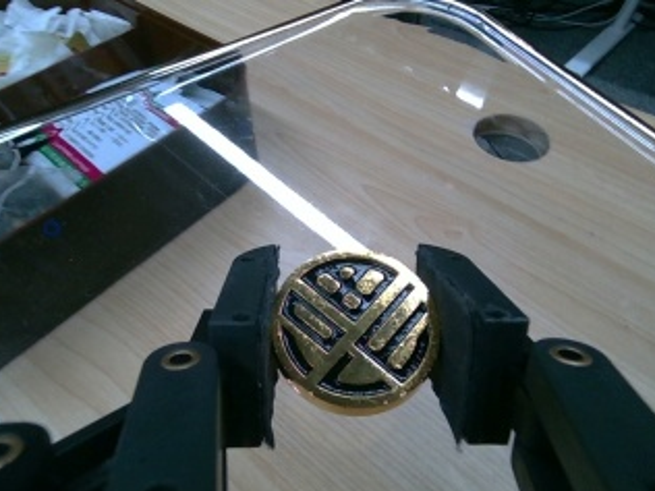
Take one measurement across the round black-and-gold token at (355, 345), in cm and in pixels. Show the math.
Actual size ≈ 3.1 cm
Endpoints: (355, 253), (355, 413)
Apparent size = 413 − 253 = 160 px
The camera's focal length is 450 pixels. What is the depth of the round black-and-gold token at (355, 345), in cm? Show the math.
Distance from the camera = focal length × actual size ÷ apparent size = 450 × 3.1 ÷ 160 = 8.7 cm
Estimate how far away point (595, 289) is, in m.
0.230
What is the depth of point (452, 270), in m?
0.088
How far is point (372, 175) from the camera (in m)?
0.286
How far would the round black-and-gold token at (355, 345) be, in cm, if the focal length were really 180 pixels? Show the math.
Distance from the camera = focal length × actual size ÷ apparent size = 180 × 3.1 ÷ 160 = 3.5 cm
